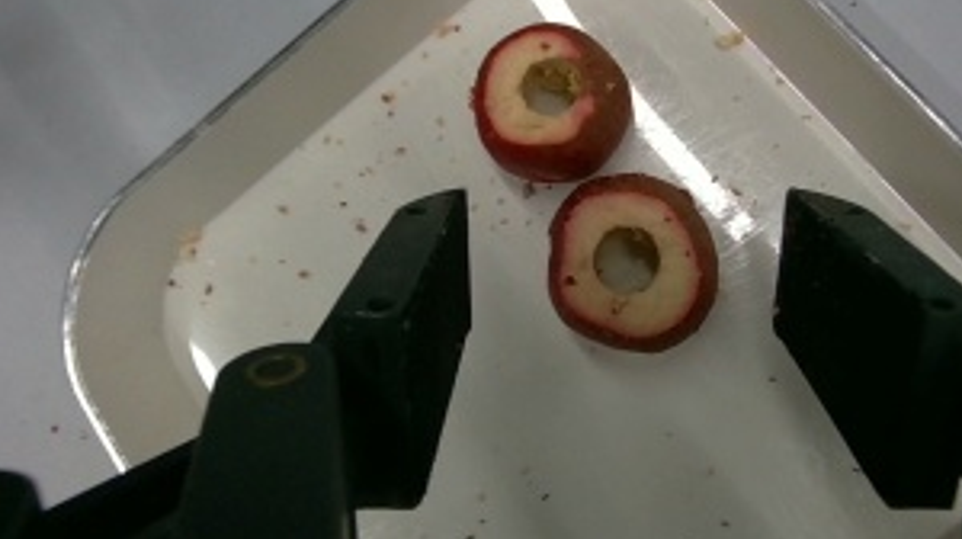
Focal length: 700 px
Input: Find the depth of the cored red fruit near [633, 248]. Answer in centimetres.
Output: 11.6 centimetres
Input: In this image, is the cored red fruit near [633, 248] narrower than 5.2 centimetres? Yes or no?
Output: Yes
